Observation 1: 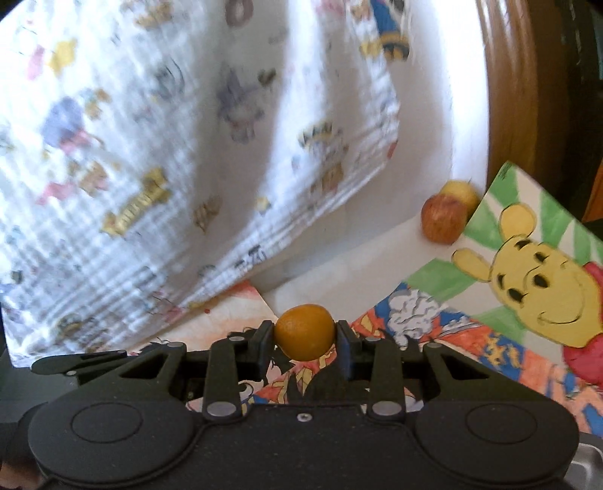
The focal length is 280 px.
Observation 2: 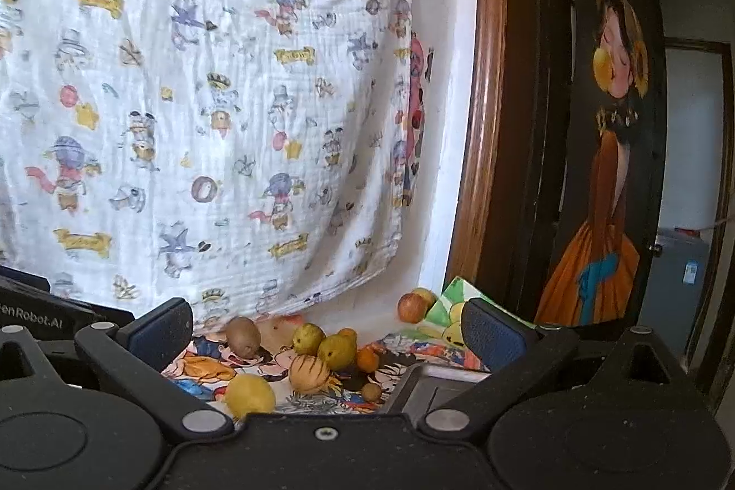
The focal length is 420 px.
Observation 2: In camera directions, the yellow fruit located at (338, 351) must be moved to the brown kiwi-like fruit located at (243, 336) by 14 centimetres to the left, 2 centimetres up and 0 centimetres back.
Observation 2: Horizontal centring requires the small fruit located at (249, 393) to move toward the right.
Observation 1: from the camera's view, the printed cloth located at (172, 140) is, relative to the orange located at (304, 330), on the left.
